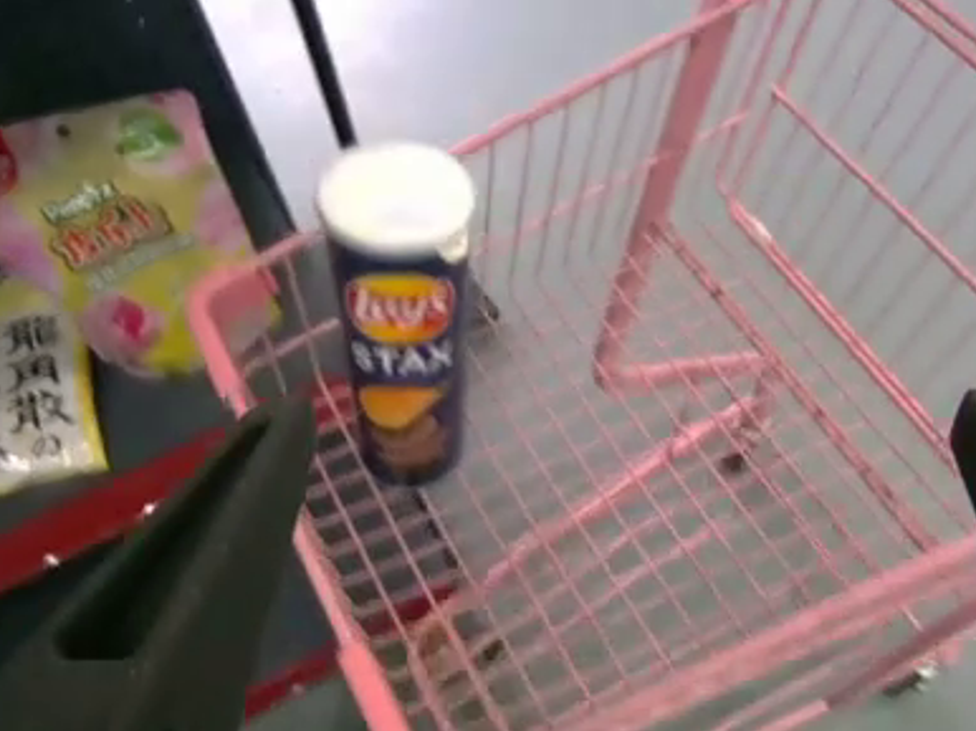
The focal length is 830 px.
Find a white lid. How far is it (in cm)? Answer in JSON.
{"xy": [398, 198], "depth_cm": 34.7}
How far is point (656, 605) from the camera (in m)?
1.067
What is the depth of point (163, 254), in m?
0.588
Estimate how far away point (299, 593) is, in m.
0.990
